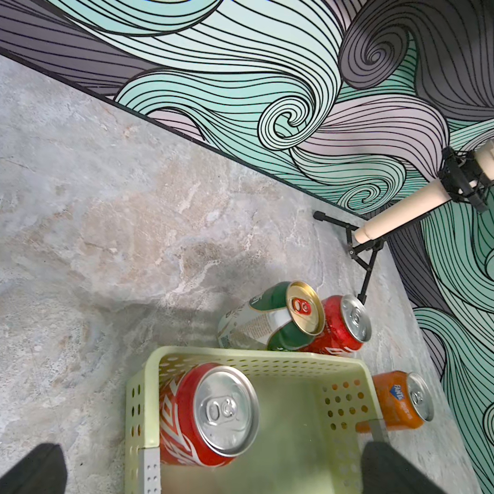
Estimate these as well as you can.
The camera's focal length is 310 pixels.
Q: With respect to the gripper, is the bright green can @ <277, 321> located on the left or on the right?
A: Right
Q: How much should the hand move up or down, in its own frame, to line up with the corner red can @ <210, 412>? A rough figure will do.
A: Down: 7cm
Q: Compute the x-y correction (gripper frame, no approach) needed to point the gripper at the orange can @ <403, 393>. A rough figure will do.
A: Right: 22cm; down: 18cm
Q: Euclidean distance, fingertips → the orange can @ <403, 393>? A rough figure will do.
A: 35cm
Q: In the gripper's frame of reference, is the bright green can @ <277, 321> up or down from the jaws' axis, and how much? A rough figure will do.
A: Down: 8cm
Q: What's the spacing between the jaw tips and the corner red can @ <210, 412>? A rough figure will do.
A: 11cm
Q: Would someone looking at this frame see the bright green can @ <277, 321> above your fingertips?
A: Yes
